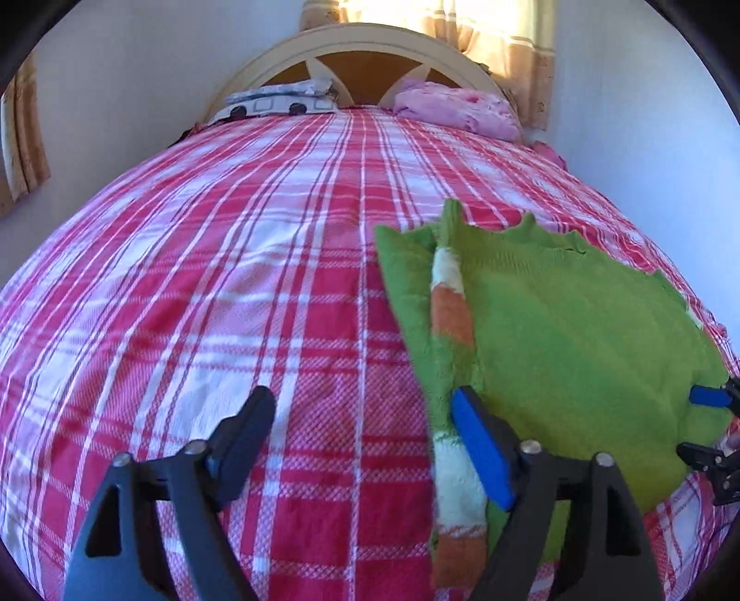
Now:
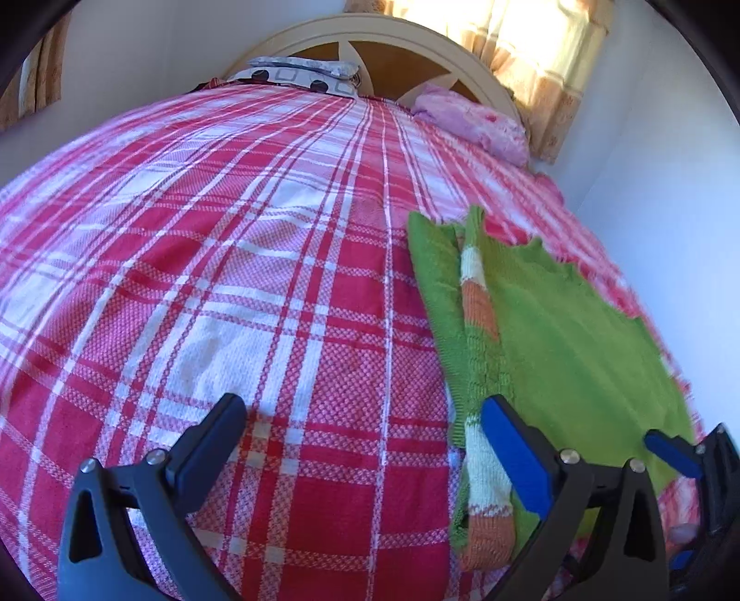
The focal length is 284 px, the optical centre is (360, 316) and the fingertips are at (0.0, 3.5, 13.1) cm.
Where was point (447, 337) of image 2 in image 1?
[416, 351]
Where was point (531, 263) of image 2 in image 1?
[524, 244]
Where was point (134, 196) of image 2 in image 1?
[130, 266]
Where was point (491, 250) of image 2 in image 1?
[475, 241]
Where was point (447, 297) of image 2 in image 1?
[416, 309]
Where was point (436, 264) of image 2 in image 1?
[403, 276]
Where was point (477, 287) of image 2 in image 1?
[447, 292]
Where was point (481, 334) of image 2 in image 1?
[448, 345]
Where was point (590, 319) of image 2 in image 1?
[595, 289]
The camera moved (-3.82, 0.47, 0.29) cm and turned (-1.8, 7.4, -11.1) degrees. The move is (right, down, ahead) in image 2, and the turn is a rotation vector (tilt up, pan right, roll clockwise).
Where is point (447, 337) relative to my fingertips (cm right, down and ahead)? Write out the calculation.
In image 1: (416, 351)
Lens distortion: small
Without the rotation = (416, 351) rotated by (1.8, -7.4, 11.1) degrees = (372, 348)
Disparity in x = 372 - 447 = -75 px
Pixels from centre = 372 - 360 = 12 px
Depth = (focal length × move right - pixels from centre × move ahead) / disparity = (284 × (-3.82) - 12 × 0.29) / (-75) = (-1084.88 - 3.48) / (-75) = -1088.36 / (-75) = 14.5 cm
Right of the camera = (x - centre x) × depth / focal length = (447 - 360) × 14.5 / 284 = 4.4 cm
Down from the camera = (y - centre y) × depth / focal length = (337 - 316) × 14.5 / 284 = 1.1 cm
Offset = (right, down, depth) - fingertips = (4.4, 1.1, 14.5) - (0.0, 3.5, 13.1) = (4.4, -2.4, 1.4) cm
Between the fingers? no
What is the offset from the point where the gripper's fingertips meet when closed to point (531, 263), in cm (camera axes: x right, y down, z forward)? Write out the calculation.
In image 1: (524, 244)
Lens distortion: noticeable, but triangulation still works here
Without the rotation = (524, 244) rotated by (1.8, -7.4, 11.1) degrees = (490, 267)
Disparity in x = 490 - 531 = -41 px
Pixels from centre = 490 - 360 = 130 px
Depth = (focal length × move right - pixels from centre × move ahead) / disparity = (284 × (-3.82) - 130 × 0.29) / (-41) = (-1084.88 - 37.7) / (-41) = -1122.58 / (-41) = 27.4 cm
Right of the camera ≈ 19.2 cm
Down from the camera ≈ -5.9 cm
Offset = (right, down, depth) - fingertips = (19.2, -5.9, 27.4) - (0.0, 3.5, 13.1) = (19.2, -9.4, 14.3) cm
Between the fingers? no
